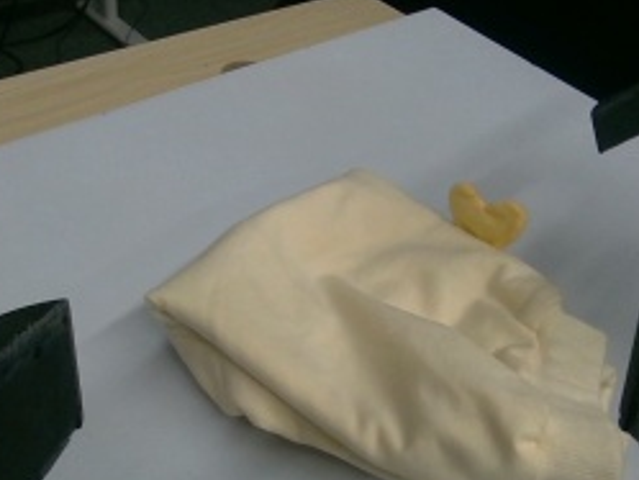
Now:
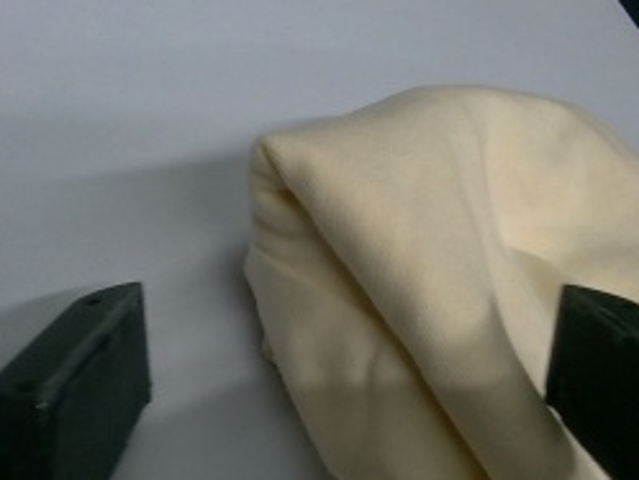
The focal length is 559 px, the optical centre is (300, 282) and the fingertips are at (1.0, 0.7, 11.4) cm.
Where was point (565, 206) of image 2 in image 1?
[351, 239]
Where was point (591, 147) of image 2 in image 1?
[361, 198]
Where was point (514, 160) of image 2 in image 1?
[306, 231]
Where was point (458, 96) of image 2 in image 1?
[251, 221]
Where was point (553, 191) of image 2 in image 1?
[339, 235]
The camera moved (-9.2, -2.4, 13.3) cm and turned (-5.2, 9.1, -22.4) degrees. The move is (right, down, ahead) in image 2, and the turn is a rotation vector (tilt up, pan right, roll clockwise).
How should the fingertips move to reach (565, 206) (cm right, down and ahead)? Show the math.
Match in image 1: (351, 239)
Lens distortion: small
With the camera's turn undone = (351, 239) rotated by (5.2, -9.1, 22.4) degrees = (287, 195)
Disparity in x = 287 - 565 = -278 px
Pixels from centre = 287 - 300 = -13 px
Depth = (focal length * move right - pixels from centre * move ahead) / disparity = (559 * (-9.2) - (-13) * 13.3) / (-278) = (-5142.8 - (-172.9)) / (-278) = -4969.9 / (-278) = 17.9 cm
Right of the camera = (x - centre x) * depth / focal length = (565 - 300) * 17.9 / 559 = 8.5 cm
Down from the camera = (y - centre y) * depth / focal length = (206 - 282) * 17.9 / 559 = -2.4 cm
Offset = (right, down, depth) - fingertips = (8.5, -2.4, 17.9) - (1.0, 0.7, 11.4) = (7.5, -3.1, 6.5) cm
If I closed now, would that point be between the fingertips? no
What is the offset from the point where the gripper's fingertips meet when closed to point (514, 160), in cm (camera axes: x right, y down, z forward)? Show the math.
Match in image 1: (306, 231)
Lens distortion: small
With the camera's turn undone = (306, 231) rotated by (5.2, -9.1, 22.4) degrees = (248, 169)
Disparity in x = 248 - 514 = -266 px
Pixels from centre = 248 - 300 = -52 px
Depth = (focal length * move right - pixels from centre * move ahead) / disparity = (559 * (-9.2) - (-52) * 13.3) / (-266) = (-5142.8 - (-691.6)) / (-266) = -4451.2 / (-266) = 16.7 cm
Right of the camera = (x - centre x) * depth / focal length = (514 - 300) * 16.7 / 559 = 6.4 cm
Down from the camera = (y - centre y) * depth / focal length = (160 - 282) * 16.7 / 559 = -3.6 cm
Offset = (right, down, depth) - fingertips = (6.4, -3.6, 16.7) - (1.0, 0.7, 11.4) = (5.4, -4.3, 5.3) cm
If I closed now, would that point be between the fingertips? no
